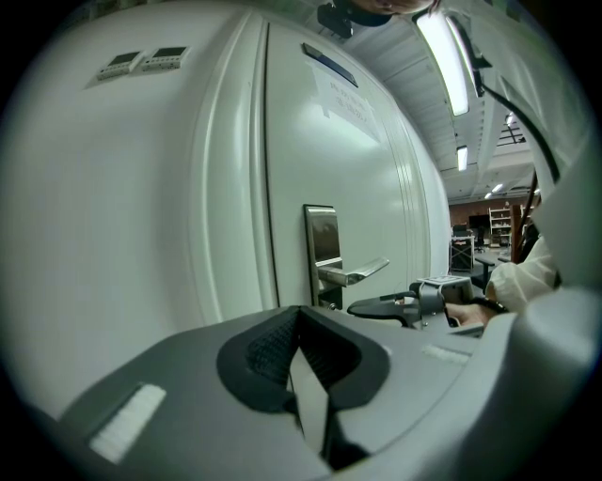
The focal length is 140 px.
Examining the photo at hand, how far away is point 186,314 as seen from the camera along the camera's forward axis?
0.129 meters

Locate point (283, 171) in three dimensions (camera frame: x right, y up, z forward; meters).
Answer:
(-0.028, 0.111, 0.217)

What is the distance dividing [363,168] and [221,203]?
0.357m

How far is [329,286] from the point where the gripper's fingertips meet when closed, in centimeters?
14.3

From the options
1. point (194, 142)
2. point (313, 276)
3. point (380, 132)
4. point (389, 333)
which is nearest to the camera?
point (389, 333)

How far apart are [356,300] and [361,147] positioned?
413 mm

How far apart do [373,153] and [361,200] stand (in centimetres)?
21.1

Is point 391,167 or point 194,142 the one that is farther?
point 391,167

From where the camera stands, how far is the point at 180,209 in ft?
0.424

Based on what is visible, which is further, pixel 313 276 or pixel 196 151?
pixel 313 276

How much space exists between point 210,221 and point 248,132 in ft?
0.494

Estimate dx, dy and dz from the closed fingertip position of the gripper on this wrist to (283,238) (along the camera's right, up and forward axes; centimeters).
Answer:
(-3.4, 5.6, 10.3)

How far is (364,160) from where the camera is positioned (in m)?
0.350

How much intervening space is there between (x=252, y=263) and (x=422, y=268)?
2.858ft

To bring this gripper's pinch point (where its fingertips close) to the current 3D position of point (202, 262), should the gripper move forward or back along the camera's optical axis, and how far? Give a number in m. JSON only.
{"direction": "forward", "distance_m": 0.030}

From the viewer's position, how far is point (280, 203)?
0.697ft

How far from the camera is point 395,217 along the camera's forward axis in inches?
17.40

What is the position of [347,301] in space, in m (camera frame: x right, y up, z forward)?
(0.102, -0.135, 0.289)

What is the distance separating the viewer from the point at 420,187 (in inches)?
26.66

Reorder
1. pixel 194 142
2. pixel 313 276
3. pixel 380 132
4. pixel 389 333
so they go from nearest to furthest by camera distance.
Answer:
pixel 389 333, pixel 194 142, pixel 313 276, pixel 380 132

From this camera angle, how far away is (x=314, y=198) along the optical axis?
0.814 feet

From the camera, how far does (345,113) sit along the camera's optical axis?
0.325 metres

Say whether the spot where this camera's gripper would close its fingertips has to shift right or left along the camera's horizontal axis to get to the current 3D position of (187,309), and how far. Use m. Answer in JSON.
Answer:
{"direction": "left", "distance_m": 0.141}

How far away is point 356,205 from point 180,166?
0.329m

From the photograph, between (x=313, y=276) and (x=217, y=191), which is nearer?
(x=217, y=191)

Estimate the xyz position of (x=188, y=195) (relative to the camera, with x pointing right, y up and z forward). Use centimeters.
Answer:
(-12.7, 5.0, 13.2)

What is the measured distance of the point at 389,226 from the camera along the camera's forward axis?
16.17 inches
